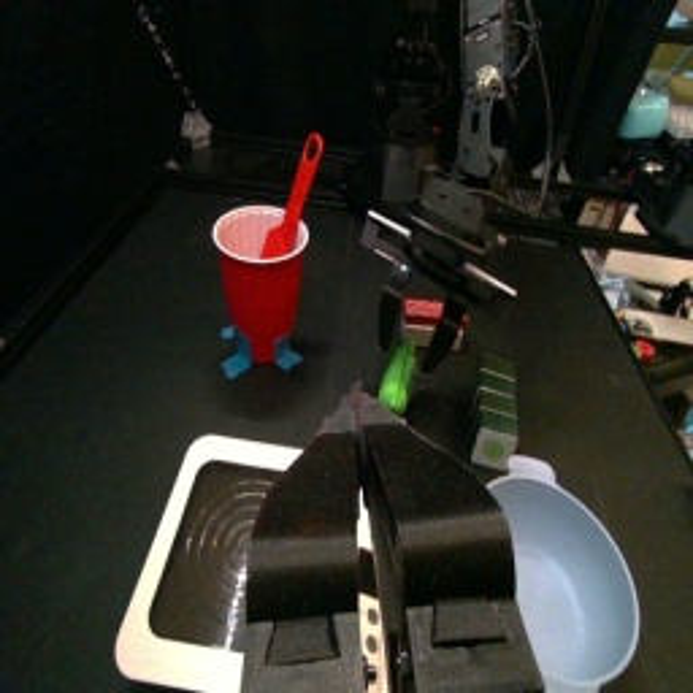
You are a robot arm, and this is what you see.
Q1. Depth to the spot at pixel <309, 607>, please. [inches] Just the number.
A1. 2.6

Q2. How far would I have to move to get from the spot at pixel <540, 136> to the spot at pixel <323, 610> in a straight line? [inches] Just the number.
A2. 41.0

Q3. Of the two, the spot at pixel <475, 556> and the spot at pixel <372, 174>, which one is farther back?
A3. spot at pixel <372, 174>

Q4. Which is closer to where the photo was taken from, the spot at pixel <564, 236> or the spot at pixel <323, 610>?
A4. spot at pixel <323, 610>

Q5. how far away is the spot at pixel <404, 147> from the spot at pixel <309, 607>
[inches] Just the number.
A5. 27.2

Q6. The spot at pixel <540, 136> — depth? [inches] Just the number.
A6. 36.8

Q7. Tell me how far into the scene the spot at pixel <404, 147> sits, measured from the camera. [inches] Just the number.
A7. 27.2

